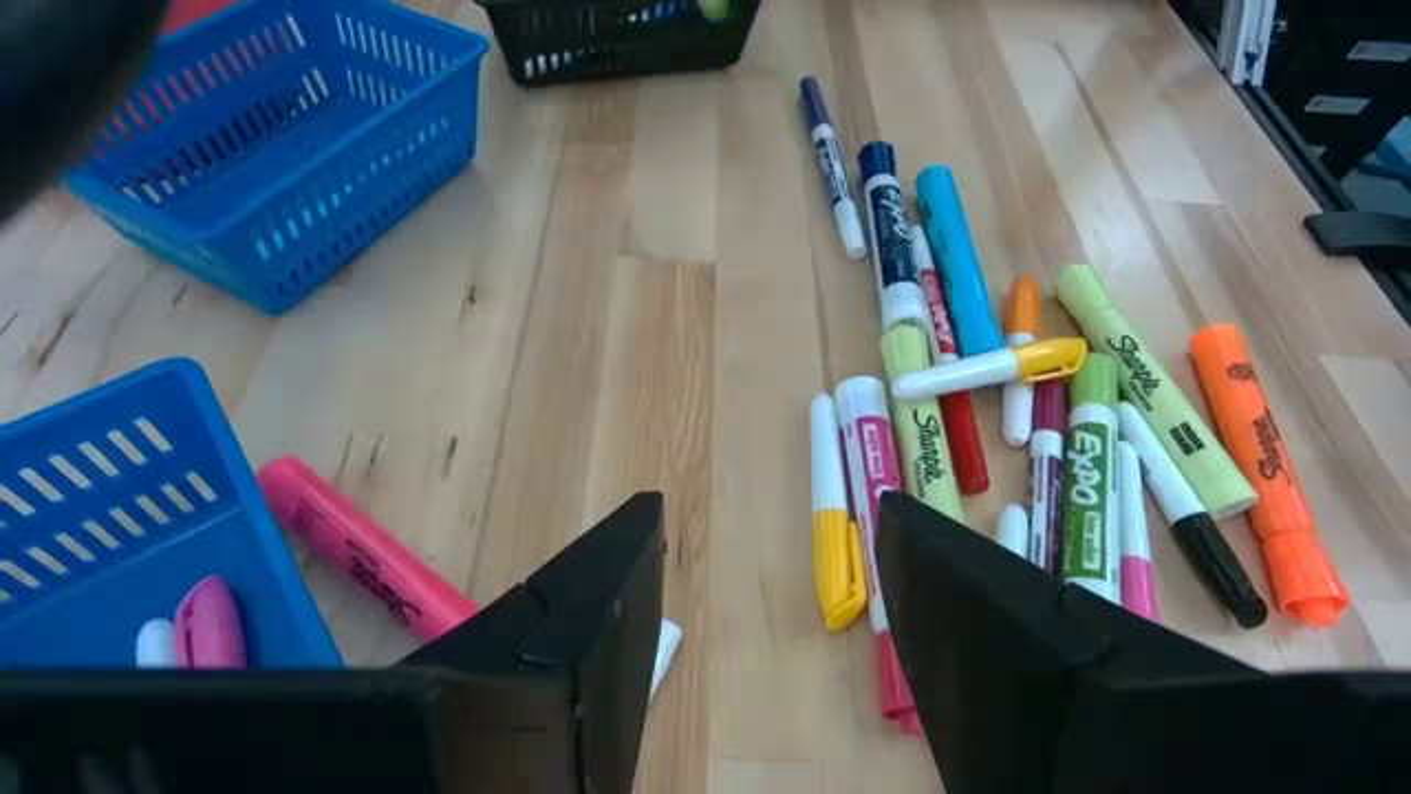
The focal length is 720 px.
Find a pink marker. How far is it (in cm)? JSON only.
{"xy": [874, 473], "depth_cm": 24.0}
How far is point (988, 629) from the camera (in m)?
0.072
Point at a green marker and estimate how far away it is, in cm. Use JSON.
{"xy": [1207, 466], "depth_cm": 25.2}
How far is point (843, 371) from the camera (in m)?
0.286
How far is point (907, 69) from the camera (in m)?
0.423
